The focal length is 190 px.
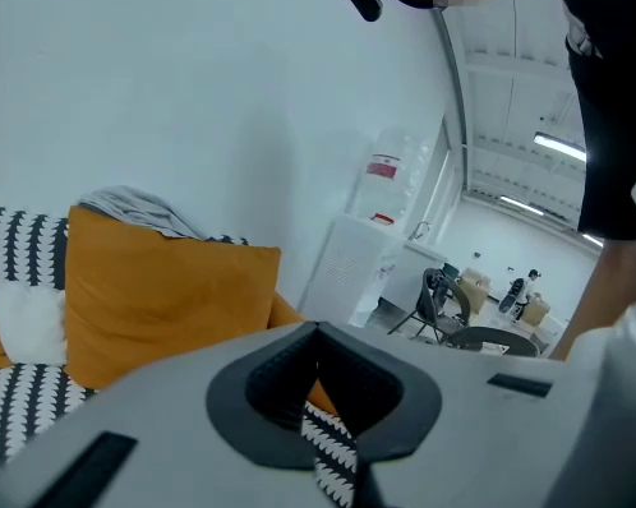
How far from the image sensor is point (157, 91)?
0.28 m

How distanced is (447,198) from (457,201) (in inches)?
64.44

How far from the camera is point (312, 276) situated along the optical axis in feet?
3.45

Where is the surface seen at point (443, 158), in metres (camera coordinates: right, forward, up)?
(2.111, 2.627, 1.525)

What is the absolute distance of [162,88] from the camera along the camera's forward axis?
281mm

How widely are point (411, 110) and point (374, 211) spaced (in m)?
0.93

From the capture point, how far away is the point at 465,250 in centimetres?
471.3

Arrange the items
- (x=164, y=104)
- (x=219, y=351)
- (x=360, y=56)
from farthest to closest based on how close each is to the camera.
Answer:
(x=360, y=56) → (x=164, y=104) → (x=219, y=351)

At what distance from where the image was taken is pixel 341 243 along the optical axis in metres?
0.91

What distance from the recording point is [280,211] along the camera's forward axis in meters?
0.72

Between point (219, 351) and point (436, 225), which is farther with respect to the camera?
point (436, 225)

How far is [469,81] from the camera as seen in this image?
1.31 metres

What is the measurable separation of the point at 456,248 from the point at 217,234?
6.05 m

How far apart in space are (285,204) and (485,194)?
6035mm

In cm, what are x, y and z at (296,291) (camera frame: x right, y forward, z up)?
(-11.1, 102.5, -20.2)

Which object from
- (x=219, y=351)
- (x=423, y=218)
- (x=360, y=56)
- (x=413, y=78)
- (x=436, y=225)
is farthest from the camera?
(x=436, y=225)

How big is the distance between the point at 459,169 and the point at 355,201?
157.86 inches

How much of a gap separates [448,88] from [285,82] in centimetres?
215.5

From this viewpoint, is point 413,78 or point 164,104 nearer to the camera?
point 164,104

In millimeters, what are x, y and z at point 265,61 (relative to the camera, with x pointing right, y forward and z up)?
(-160, 396, 565)

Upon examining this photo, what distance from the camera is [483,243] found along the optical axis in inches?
172.62

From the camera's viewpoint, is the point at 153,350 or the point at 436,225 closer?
the point at 153,350

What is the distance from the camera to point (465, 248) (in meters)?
4.70
